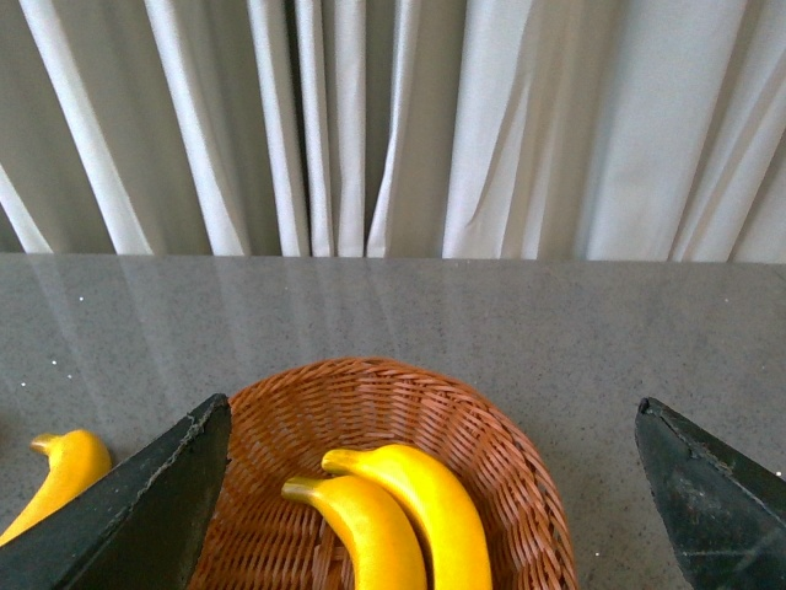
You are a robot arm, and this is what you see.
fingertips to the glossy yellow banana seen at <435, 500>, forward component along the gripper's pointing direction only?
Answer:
111 mm
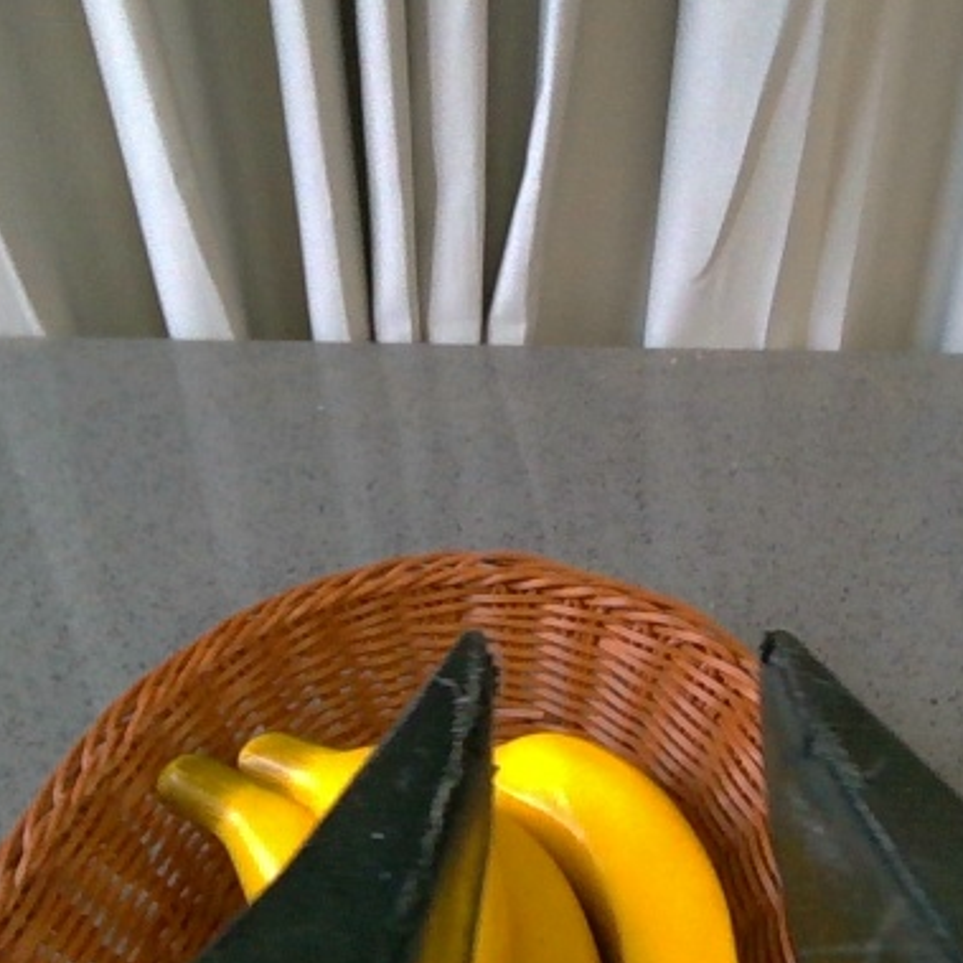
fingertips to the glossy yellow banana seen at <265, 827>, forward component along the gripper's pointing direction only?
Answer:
112 mm
